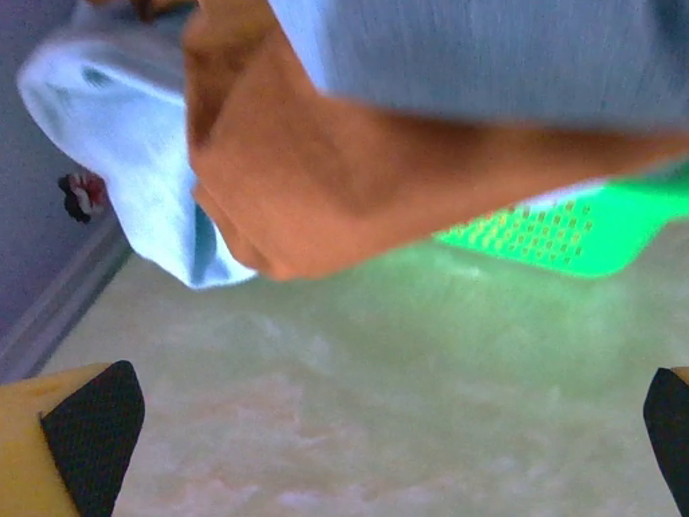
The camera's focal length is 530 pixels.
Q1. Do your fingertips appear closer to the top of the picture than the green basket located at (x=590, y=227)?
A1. No

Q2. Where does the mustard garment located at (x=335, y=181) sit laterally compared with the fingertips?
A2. 2.2 centimetres to the left

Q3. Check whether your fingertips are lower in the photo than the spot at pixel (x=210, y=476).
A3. No

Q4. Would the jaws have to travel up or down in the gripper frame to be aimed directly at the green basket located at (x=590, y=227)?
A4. Down

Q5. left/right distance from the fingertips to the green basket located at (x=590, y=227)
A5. 9.2 centimetres to the right

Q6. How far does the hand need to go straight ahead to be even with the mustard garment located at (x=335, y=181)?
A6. About 9.9 centimetres

